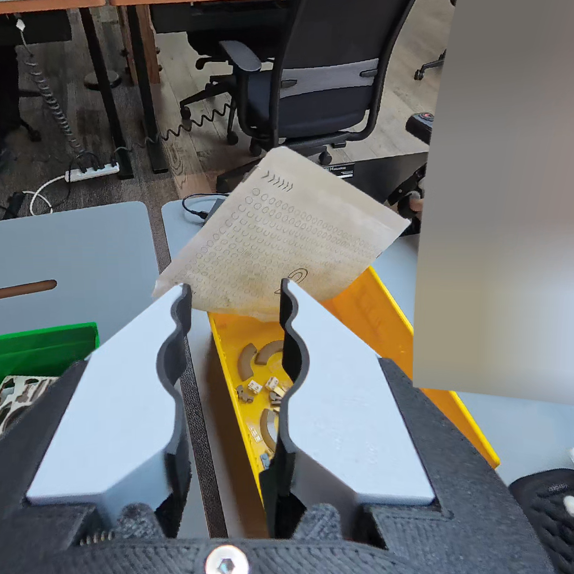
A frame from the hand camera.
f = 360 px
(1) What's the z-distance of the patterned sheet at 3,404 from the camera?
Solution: approx. 32.8 cm
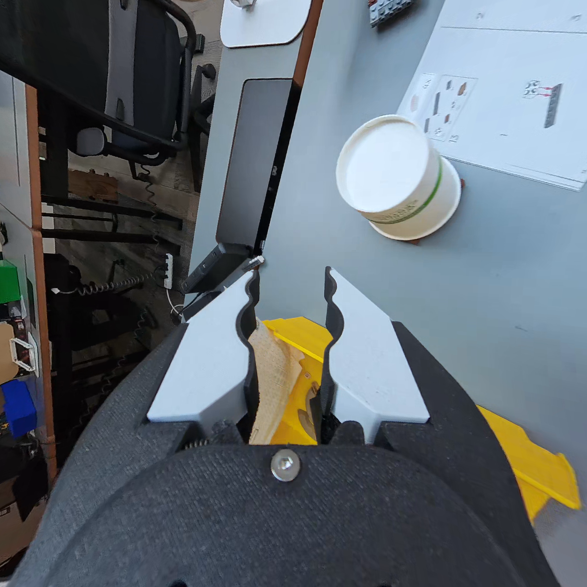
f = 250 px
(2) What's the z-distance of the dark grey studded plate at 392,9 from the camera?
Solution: approx. 24.7 cm
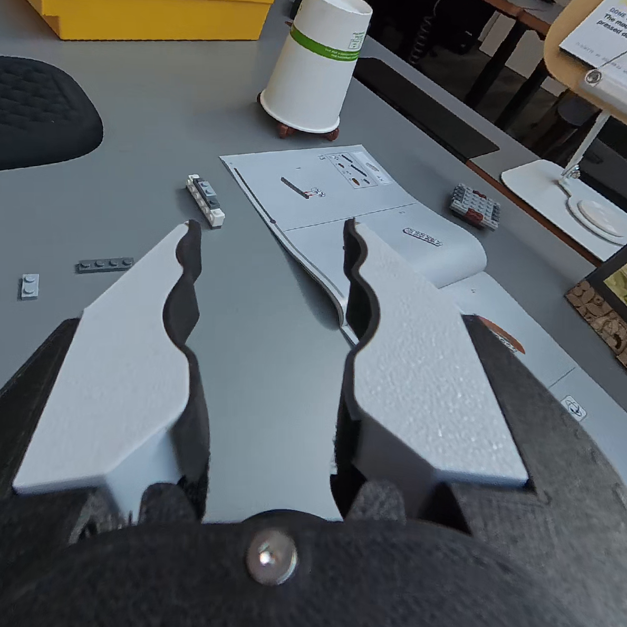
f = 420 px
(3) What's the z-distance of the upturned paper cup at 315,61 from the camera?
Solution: approx. 36.1 cm
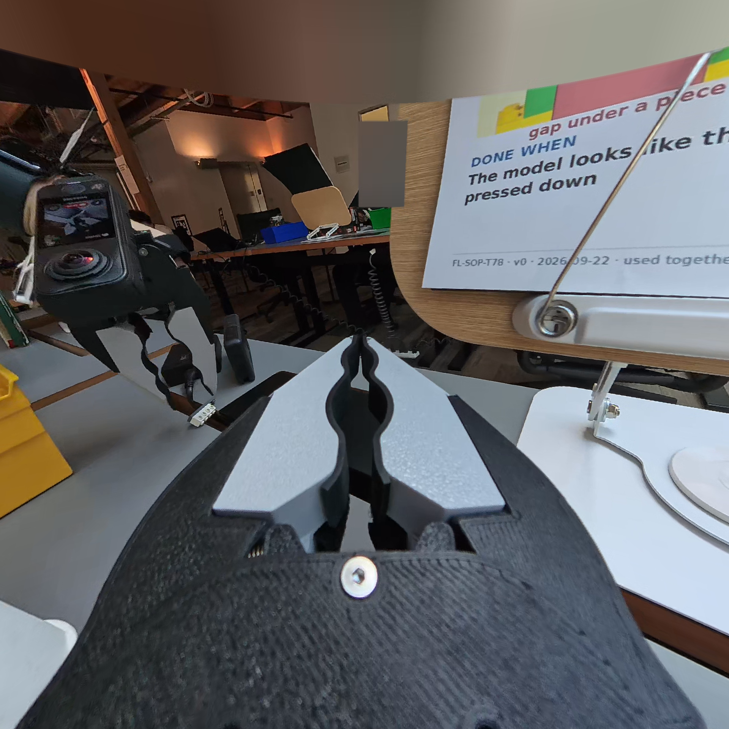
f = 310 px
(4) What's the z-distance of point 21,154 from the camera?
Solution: approx. 22.1 cm
